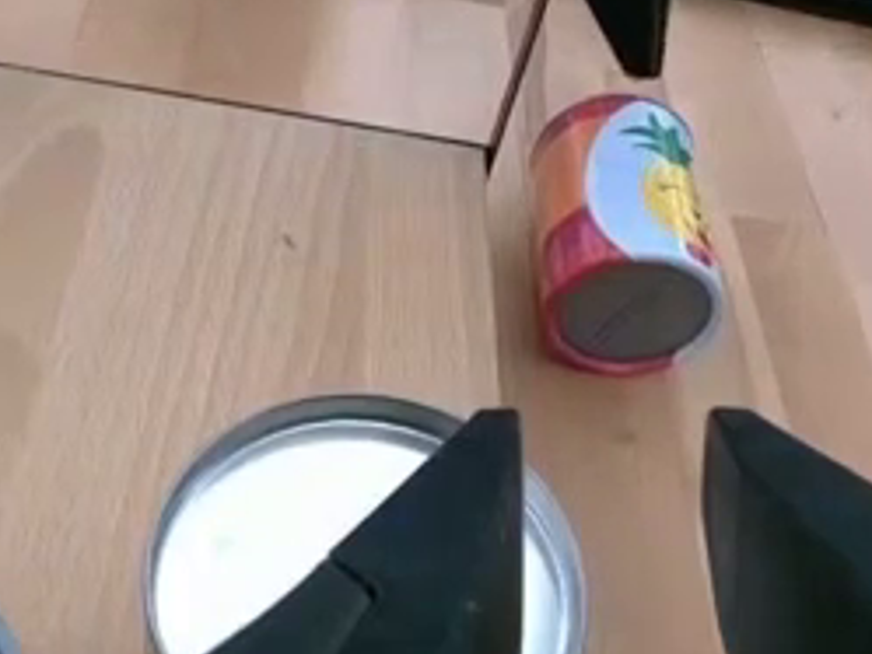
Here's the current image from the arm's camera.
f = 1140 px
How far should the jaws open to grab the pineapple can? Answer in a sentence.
From the image, the width of the pineapple can is estimated at 5.9cm.
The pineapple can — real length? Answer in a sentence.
The estimate for the length of the pineapple can is 10.3cm.
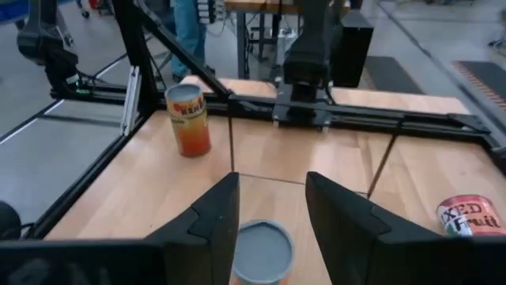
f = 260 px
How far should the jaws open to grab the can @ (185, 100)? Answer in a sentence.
From the image, the width of the can @ (185, 100) is estimated at 6.1cm.
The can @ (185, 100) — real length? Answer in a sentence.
The estimate for the length of the can @ (185, 100) is 13.4cm.
